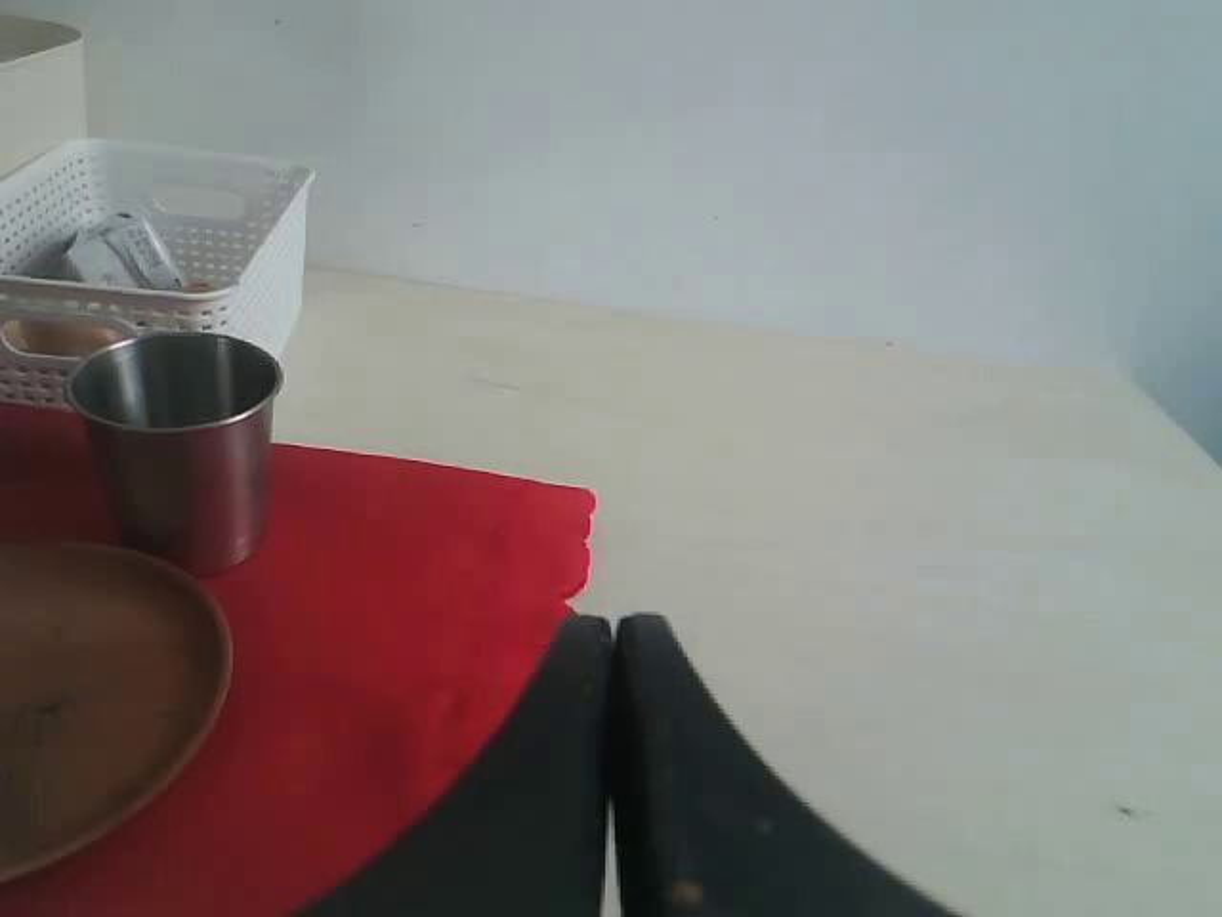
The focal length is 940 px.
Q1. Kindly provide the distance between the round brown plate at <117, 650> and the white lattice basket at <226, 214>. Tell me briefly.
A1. approx 14.0in

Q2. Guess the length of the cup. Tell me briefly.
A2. Roughly 3.7in.

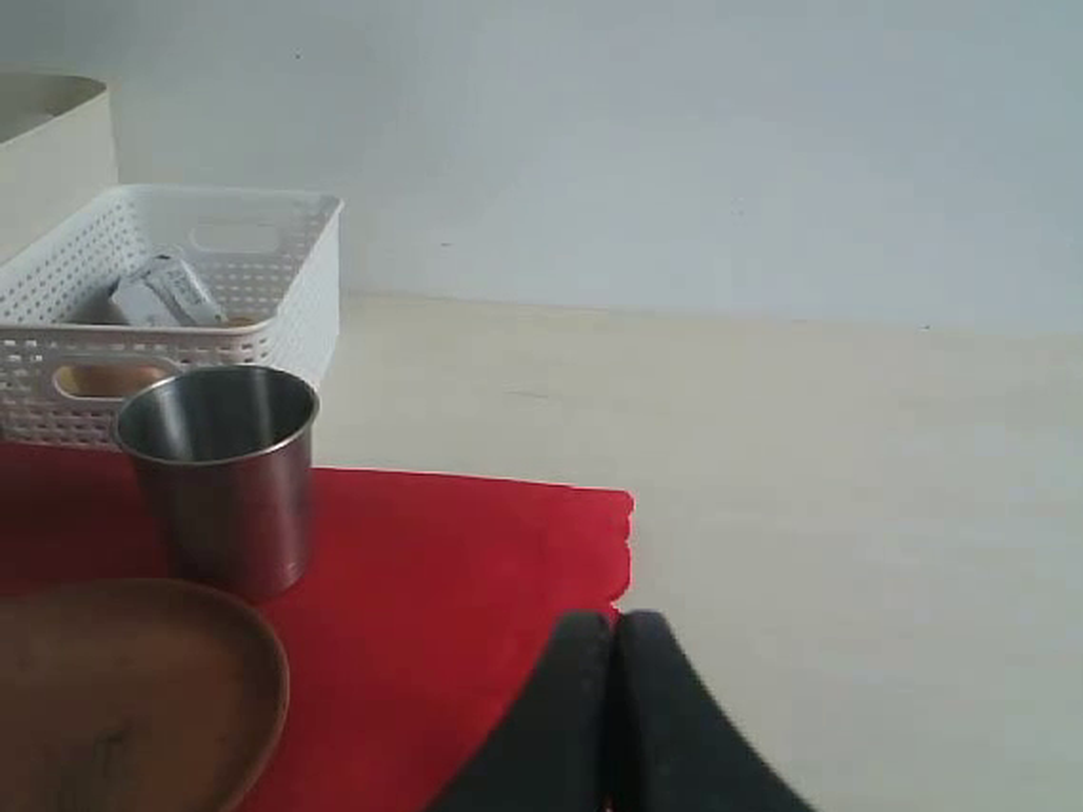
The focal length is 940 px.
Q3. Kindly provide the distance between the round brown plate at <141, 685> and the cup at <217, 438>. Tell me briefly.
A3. approx 4.5in

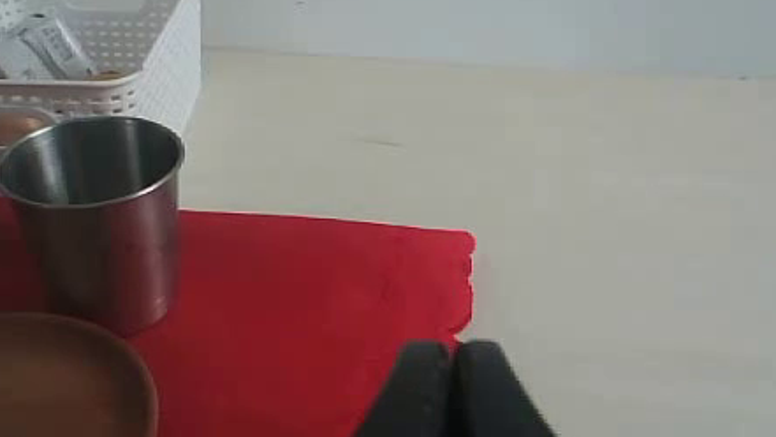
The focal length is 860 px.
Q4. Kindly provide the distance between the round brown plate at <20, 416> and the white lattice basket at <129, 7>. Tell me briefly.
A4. approx 14.0in

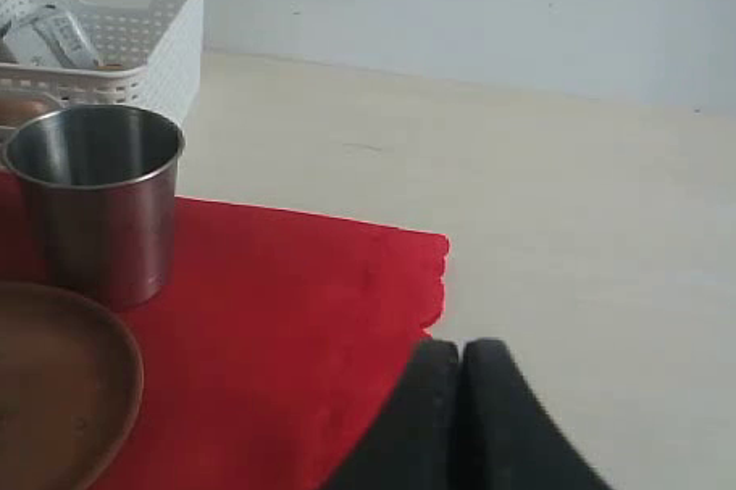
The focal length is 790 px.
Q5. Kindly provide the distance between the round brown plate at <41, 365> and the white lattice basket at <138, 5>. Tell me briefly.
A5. approx 13.7in

